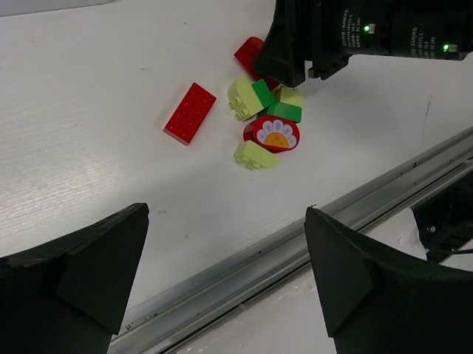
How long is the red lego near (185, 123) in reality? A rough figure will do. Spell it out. Sixty-six millimetres.
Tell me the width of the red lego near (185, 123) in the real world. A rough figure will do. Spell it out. Thirty-two millimetres.
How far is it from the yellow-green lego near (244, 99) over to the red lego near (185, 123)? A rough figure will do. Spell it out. Seventy-four millimetres.
